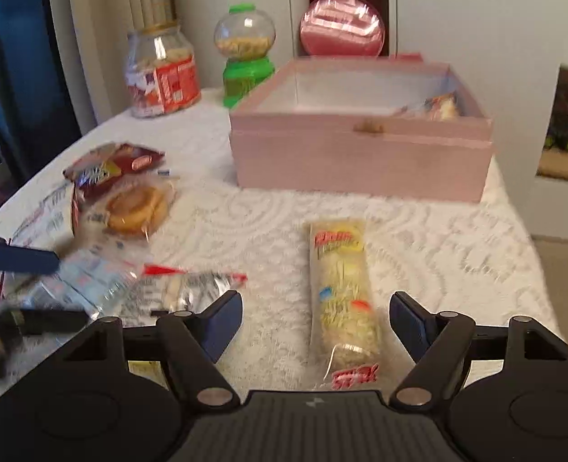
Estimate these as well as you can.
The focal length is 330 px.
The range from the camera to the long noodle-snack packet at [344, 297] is 15.8cm.
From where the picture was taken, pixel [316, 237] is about 20.3cm away.
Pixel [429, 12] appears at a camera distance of 63.1cm.
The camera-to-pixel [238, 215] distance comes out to 25.8cm.
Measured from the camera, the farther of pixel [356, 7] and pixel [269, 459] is pixel [356, 7].
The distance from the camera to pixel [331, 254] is 18.6cm.
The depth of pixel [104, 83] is 59.1cm.
